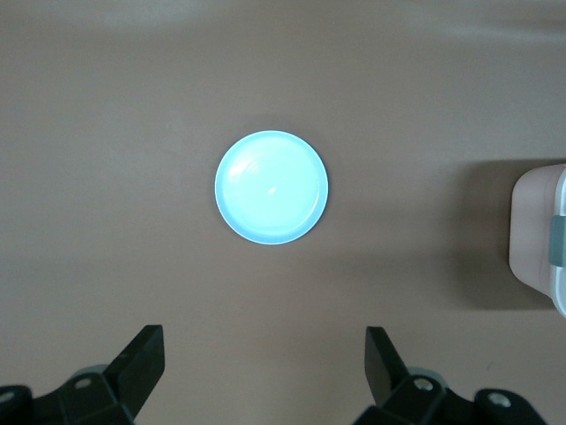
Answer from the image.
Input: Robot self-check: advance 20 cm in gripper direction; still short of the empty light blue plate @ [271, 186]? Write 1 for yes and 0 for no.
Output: 1
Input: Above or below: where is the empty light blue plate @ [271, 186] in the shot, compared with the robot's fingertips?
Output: above
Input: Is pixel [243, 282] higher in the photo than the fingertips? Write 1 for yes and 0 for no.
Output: 1
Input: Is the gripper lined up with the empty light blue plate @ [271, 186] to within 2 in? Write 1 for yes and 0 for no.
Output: 0
